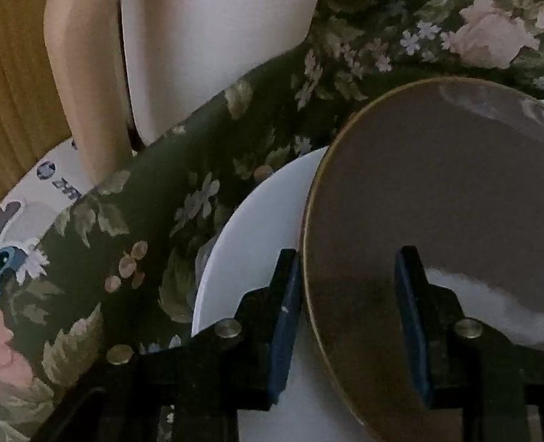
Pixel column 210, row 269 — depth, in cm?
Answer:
11.7cm
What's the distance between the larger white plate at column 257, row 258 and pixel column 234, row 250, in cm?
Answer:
0.8cm
